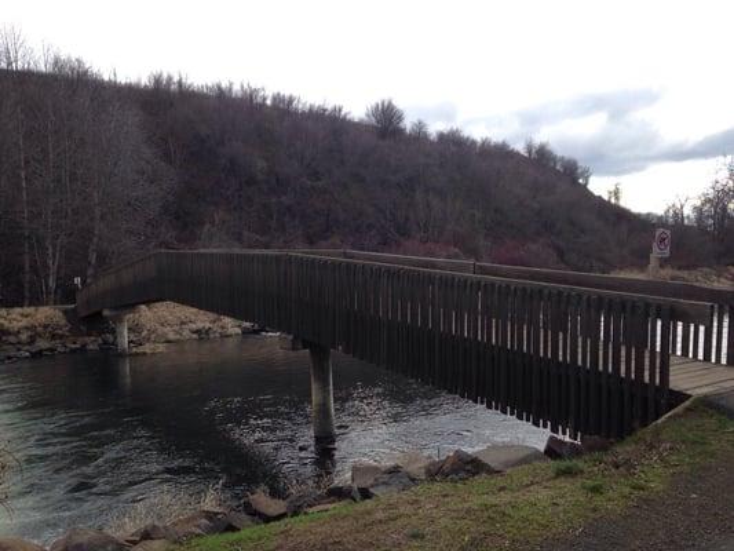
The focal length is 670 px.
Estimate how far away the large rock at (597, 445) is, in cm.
707.4
